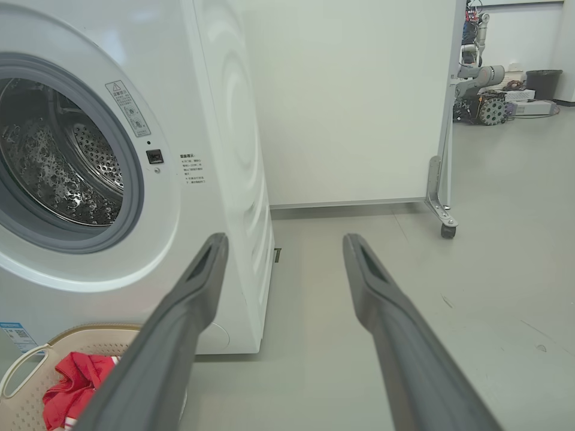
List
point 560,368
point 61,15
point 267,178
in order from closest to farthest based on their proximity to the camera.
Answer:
point 61,15, point 560,368, point 267,178

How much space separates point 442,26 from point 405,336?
99.6cm

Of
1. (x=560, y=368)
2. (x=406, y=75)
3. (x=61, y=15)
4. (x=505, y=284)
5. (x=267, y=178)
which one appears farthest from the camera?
(x=267, y=178)

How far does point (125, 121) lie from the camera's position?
43.0 cm

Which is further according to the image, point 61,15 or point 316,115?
point 316,115

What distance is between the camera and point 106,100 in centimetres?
41.7

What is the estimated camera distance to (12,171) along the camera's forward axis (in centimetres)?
50.2

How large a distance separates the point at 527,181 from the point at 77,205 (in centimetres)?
156.2

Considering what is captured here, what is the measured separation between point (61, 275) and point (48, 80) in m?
0.35

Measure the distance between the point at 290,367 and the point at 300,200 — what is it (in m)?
0.63

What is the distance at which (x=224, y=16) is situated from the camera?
1.770 feet

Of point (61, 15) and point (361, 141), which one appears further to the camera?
point (361, 141)

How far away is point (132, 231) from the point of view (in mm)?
509

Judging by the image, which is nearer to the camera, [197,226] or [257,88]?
[197,226]

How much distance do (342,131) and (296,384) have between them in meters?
0.75

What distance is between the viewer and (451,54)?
84.9cm

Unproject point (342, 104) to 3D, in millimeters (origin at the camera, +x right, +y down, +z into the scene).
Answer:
(167, -341, 937)

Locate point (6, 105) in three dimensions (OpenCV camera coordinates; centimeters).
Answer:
(-47.9, -19.0, 47.7)

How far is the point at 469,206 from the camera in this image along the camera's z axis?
112.3 centimetres

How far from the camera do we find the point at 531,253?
83.6 cm

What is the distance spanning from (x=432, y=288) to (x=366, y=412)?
38.8 cm

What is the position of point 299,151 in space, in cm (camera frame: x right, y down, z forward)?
(3.9, -21.6, 101.7)

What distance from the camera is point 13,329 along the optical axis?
0.61m
